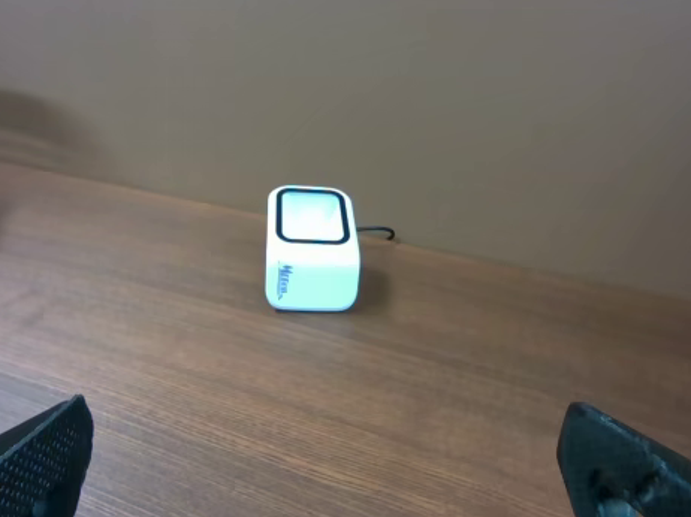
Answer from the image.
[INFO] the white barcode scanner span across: 8.7 centimetres
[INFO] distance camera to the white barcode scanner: 45.8 centimetres
